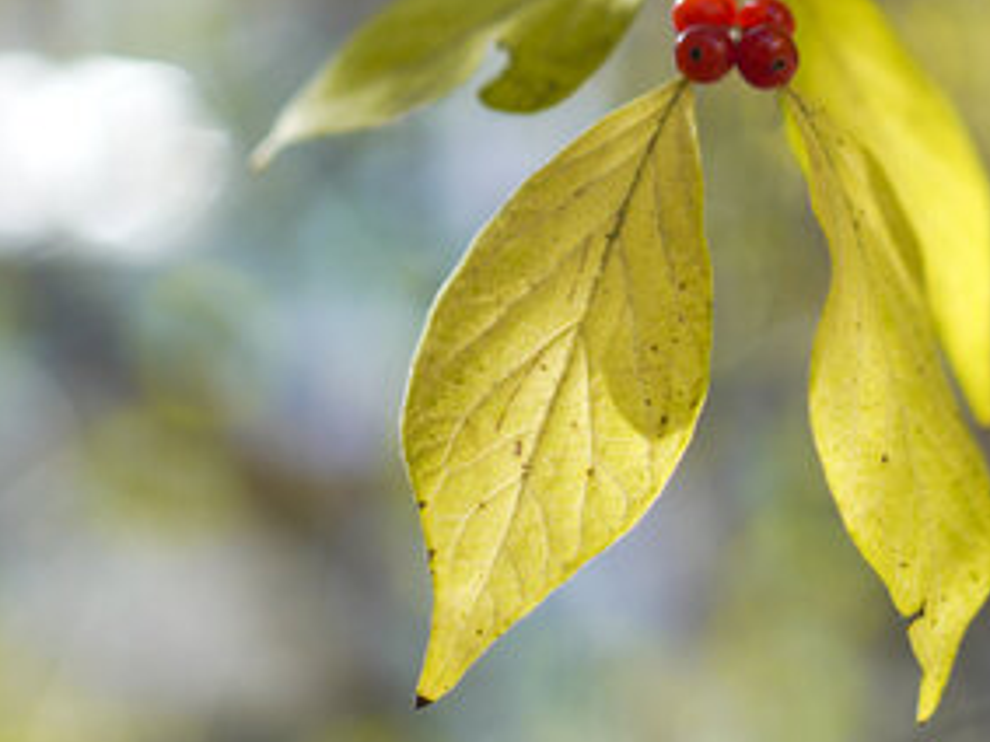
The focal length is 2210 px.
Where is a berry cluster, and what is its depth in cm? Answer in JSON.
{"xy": [732, 36], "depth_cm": 21.8}
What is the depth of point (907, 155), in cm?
23.5
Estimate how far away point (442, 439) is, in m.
0.189
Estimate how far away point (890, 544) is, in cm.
19.2
